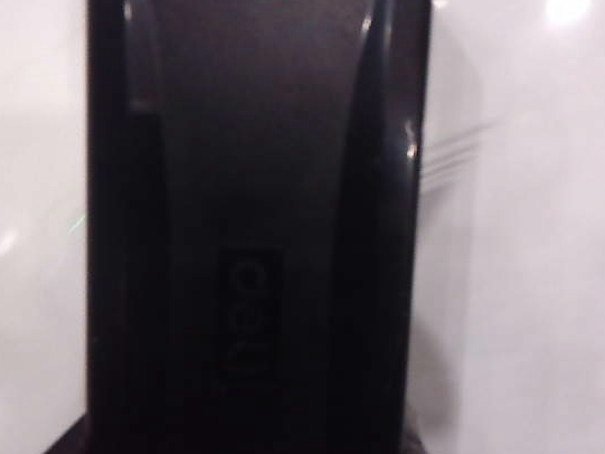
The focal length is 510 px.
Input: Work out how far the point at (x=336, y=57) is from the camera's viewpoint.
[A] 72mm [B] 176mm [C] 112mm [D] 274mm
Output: A
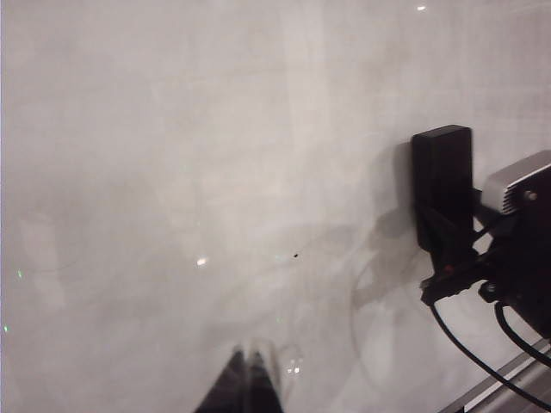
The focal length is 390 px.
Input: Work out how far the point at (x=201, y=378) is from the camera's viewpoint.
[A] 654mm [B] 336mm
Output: B
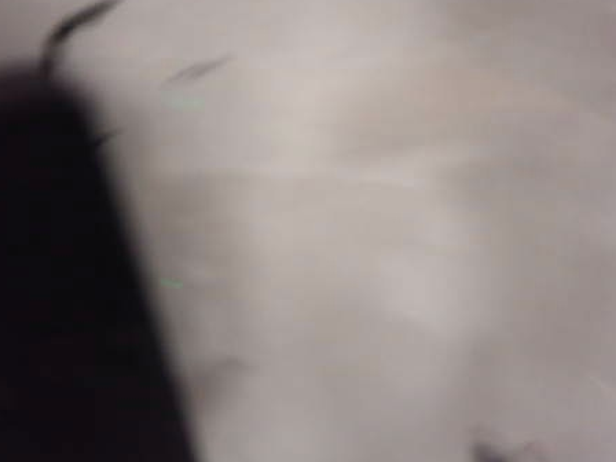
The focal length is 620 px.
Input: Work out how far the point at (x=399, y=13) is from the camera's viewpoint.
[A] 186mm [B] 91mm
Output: A
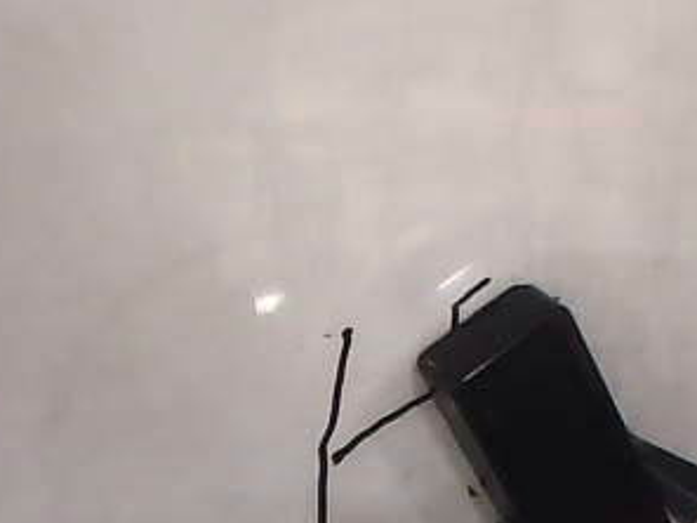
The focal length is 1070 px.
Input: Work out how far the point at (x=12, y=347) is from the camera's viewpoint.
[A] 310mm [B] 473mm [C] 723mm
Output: A
